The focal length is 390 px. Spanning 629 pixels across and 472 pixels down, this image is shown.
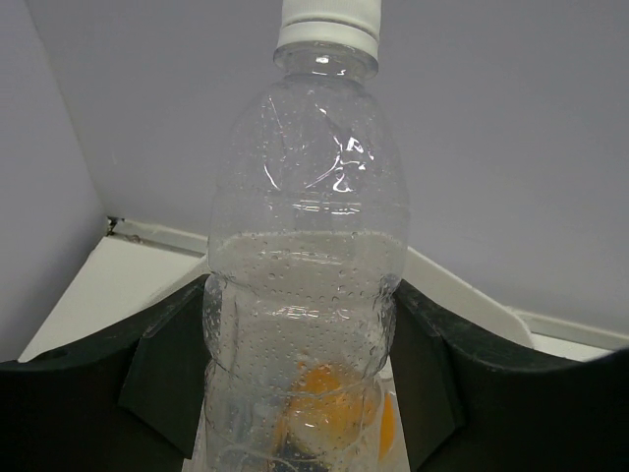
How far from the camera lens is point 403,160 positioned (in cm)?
40.5

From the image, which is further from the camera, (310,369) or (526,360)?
(310,369)

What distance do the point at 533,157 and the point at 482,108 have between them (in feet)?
0.263

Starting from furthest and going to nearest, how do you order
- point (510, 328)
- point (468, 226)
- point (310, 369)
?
point (468, 226)
point (510, 328)
point (310, 369)

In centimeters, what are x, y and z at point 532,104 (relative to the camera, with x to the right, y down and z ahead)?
(19.3, -12.3, 34.1)

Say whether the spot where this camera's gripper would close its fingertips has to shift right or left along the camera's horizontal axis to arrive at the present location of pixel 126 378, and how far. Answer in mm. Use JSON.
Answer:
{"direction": "left", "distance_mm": 32}

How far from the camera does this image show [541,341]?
1.811 ft

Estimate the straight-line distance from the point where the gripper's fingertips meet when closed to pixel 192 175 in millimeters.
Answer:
363

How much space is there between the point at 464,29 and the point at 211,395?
0.324 m

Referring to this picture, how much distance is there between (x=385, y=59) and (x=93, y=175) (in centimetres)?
39.2

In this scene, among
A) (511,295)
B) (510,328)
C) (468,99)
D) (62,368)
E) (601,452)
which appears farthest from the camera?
(511,295)

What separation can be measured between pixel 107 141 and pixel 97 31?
5.11 inches

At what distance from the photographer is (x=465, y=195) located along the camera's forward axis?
42.7 cm

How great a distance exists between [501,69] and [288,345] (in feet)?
1.057

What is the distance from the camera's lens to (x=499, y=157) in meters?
0.386

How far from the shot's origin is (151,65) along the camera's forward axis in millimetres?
367

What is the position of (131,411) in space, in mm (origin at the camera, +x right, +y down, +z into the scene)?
(-38, 35, 78)

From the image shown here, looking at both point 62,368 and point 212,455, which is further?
point 212,455

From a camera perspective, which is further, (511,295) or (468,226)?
(511,295)

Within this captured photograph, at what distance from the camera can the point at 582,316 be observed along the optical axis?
55.6 centimetres

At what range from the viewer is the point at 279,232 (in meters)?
0.112

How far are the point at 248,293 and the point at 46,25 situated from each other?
39.7 centimetres

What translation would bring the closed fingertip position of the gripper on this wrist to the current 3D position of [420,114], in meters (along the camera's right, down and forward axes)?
(0.104, -0.137, 0.215)

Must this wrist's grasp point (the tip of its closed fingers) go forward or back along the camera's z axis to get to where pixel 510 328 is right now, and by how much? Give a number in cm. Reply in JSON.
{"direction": "forward", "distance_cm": 4.8}

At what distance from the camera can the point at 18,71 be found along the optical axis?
13.73 inches

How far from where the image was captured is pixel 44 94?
0.386 metres

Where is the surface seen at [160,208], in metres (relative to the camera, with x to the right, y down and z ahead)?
(-0.214, -0.045, 0.524)
